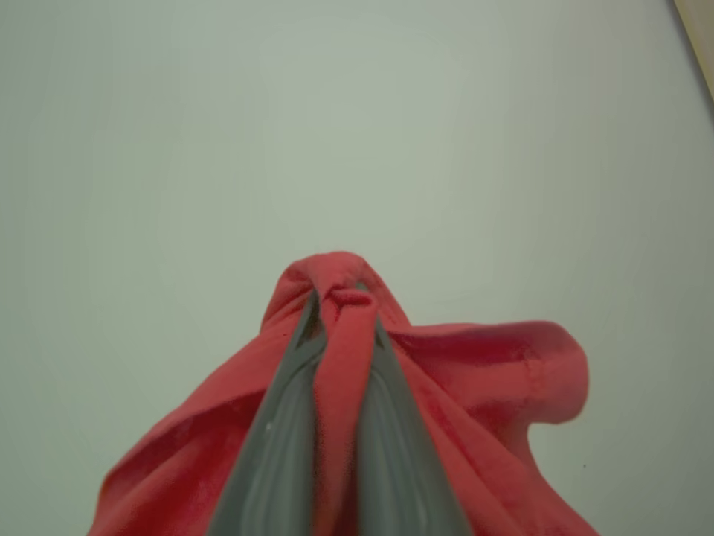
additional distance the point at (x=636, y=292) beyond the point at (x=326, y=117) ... 3.7 in
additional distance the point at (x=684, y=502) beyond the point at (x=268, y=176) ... 5.5 in
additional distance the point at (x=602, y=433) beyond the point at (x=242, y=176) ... 3.9 in
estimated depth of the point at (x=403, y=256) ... 22.4 in
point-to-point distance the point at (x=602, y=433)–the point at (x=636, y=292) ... 10.0 in
